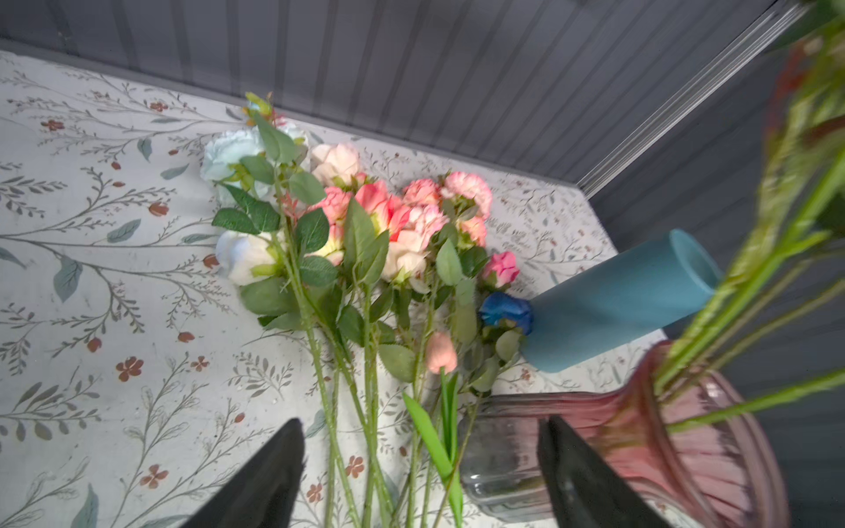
Measured against the claw, the dark blue rose lies right.
The gap from the gripper tips to the teal ceramic vase is around 11.2 inches.
The range from the camera to the dark blue rose is 14.1 inches.
